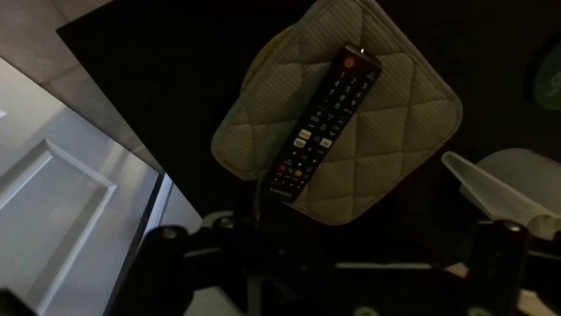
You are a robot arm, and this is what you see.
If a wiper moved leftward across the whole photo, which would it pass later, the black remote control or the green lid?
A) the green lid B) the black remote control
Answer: B) the black remote control
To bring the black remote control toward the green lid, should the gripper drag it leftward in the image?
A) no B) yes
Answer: A) no
